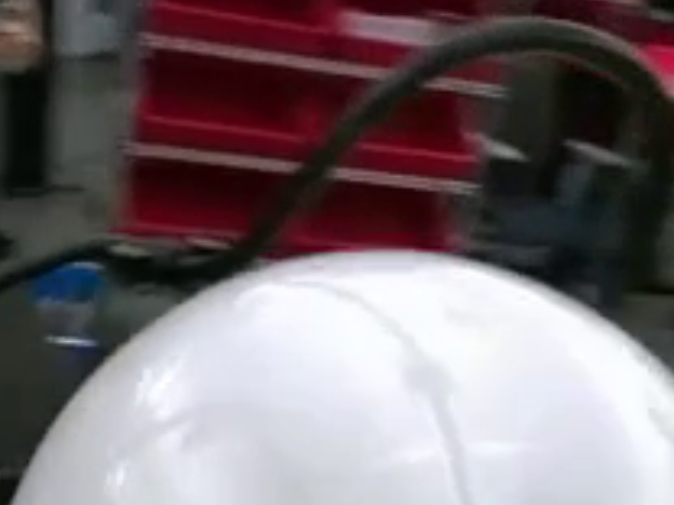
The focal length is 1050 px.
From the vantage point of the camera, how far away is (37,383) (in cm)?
32.0

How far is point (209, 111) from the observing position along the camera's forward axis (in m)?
3.406

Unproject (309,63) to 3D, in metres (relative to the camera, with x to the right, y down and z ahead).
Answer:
(-0.095, -0.594, 3.380)

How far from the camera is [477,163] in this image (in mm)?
3565

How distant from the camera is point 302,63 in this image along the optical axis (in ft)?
11.080

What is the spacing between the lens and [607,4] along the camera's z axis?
3.787 m

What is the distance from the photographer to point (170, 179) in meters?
3.414

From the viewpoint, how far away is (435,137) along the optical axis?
11.666 ft

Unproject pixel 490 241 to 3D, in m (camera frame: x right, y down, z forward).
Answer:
(0.537, -0.033, 3.766)

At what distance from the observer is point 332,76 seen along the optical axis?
347.8 cm

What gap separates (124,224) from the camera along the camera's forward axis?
11.144 feet
